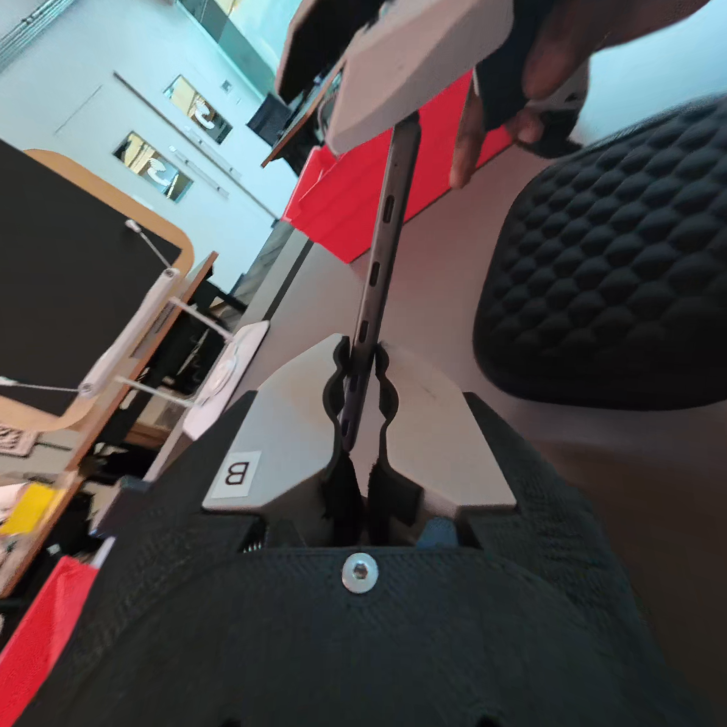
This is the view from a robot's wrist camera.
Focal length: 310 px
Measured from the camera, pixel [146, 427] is 231 cm away.
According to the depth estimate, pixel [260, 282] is 385 cm from the camera.
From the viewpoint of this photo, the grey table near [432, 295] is 27 cm away.
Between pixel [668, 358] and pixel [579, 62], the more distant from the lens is pixel [668, 358].
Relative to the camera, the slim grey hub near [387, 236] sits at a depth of 10 cm.
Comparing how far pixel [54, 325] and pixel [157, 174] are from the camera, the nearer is pixel [54, 325].
